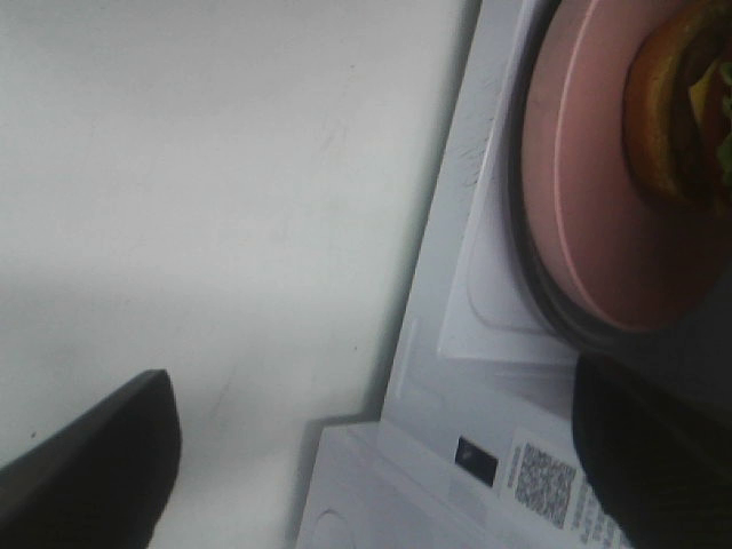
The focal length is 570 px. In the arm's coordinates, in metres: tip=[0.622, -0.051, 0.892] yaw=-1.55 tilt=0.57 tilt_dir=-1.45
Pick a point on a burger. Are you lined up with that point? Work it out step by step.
Burger: at (686, 103)
Where the gripper would land: (172, 240)
Offset right in the image ≈ 0.200 m
Offset up in the image ≈ 0.054 m
Image right, in the arm's axes = (cos(yaw), sin(yaw)) = (cos(-1.55), sin(-1.55)) = (0.021, -1.000)
Image up, in the arm's axes = (-sin(yaw), cos(yaw)) = (1.000, 0.021)
Move = offset right × image right + offset up × image up = 0.200 × (0.021, -1.000) + 0.054 × (1.000, 0.021) = (0.058, -0.199) m
New position = tip + move = (0.622, -0.051) + (0.058, -0.199) = (0.680, -0.250) m
Distance to move = √(0.058² + (-0.199)²) = 0.207 m
Lined up (within 0.02 m)? 0.207 ≥ 0.02, so no
